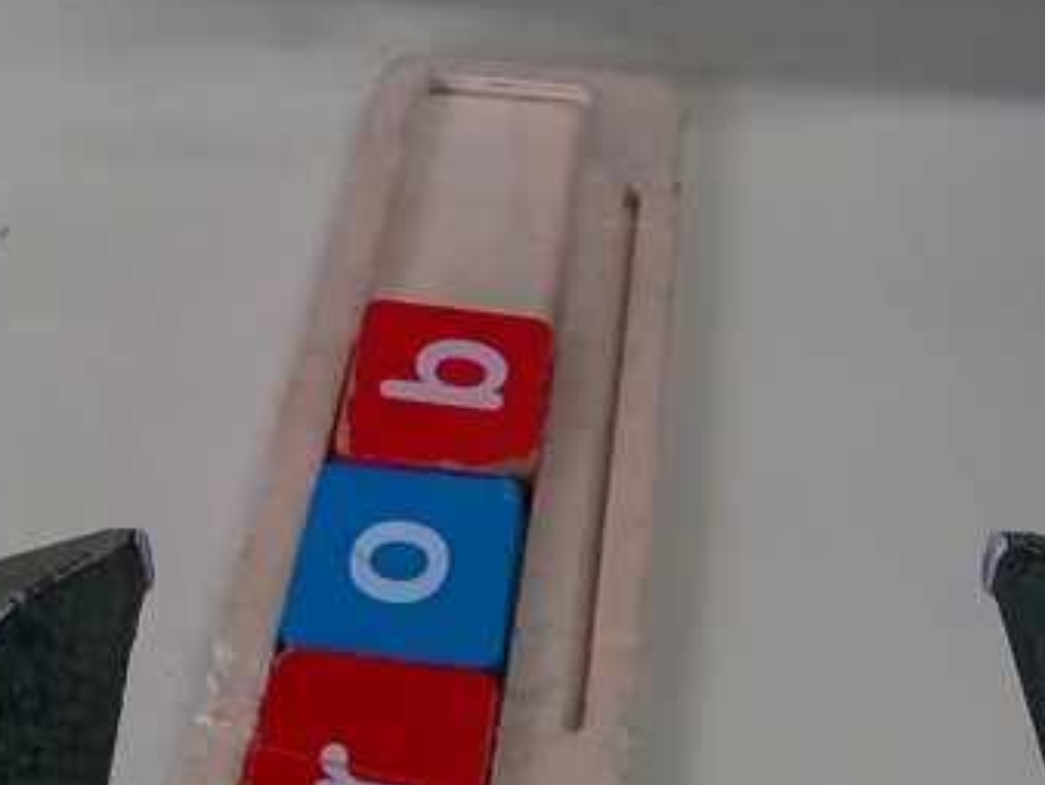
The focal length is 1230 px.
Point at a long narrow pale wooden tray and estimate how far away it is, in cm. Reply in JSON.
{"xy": [511, 186], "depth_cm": 22.9}
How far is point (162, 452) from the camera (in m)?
0.200
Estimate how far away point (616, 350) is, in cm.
20.7
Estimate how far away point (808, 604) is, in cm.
18.5
